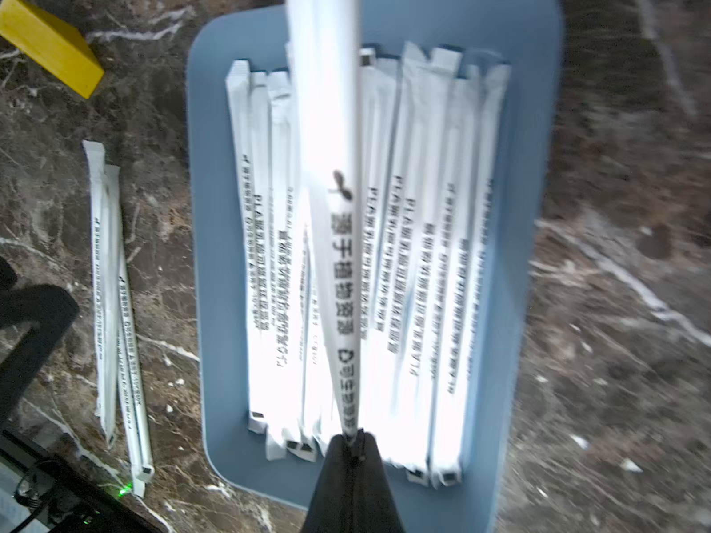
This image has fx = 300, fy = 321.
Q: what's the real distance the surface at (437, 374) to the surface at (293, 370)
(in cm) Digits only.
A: 9.9
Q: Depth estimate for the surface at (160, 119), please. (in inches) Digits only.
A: 9.0
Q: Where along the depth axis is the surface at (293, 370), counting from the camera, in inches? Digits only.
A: 8.4
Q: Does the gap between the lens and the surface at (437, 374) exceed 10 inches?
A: no
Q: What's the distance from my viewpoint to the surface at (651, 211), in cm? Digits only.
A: 15.9
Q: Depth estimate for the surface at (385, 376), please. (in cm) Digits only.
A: 19.7
